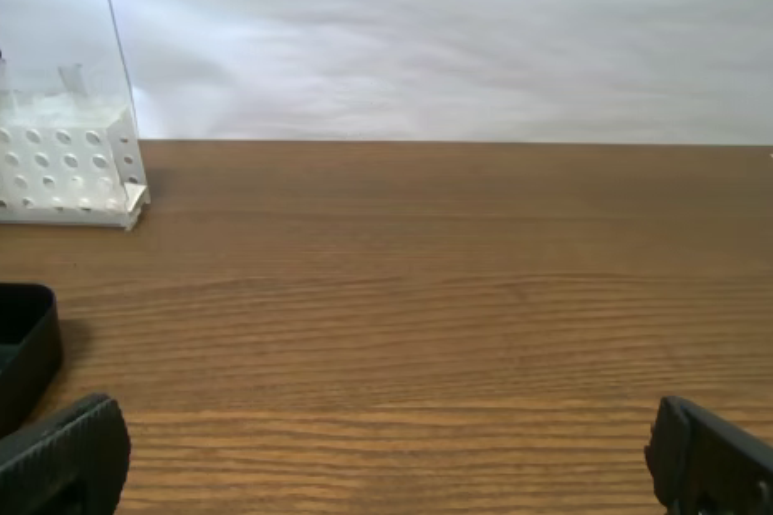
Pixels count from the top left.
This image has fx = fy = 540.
Side of the rack @ (17, 168) with respect to the end effector: left or right? left
how far ahead along the gripper direction is the rack @ (17, 168)
[cm] Roughly is fine. Don't use digits. thirty centimetres
